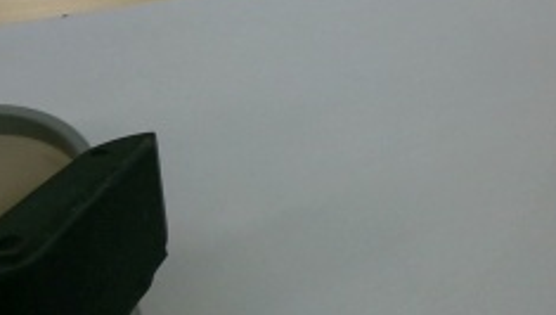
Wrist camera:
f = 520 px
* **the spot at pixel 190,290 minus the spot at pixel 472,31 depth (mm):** -129
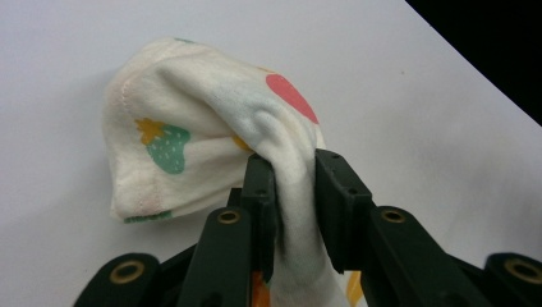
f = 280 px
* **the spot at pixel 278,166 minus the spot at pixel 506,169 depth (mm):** -217
